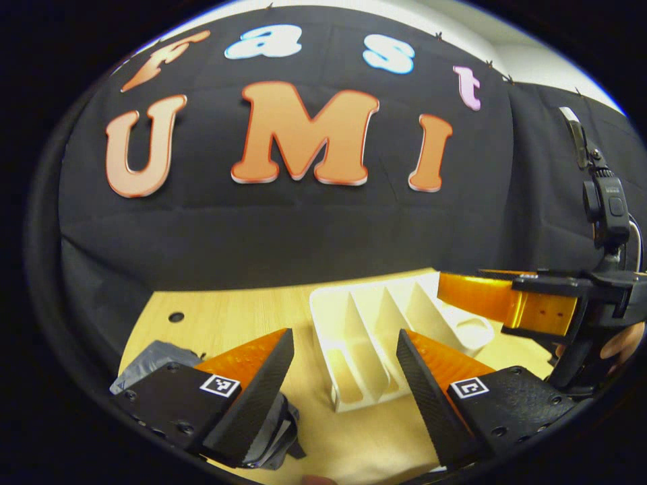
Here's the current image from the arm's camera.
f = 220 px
The camera is separated from the table at (x=237, y=316) by 53.2 cm.
A string stretched from the table at (x=237, y=316) to pixel (x=331, y=292) would measure 31.6 cm.
From the camera's viewpoint, the farther of pixel (x=331, y=292) and pixel (x=344, y=194) is pixel (x=344, y=194).
distance from pixel (x=342, y=254) to pixel (x=344, y=194) is roughly 22.9 cm
The distance separating pixel (x=204, y=198) and pixel (x=397, y=155) is roughly 58.2 cm.
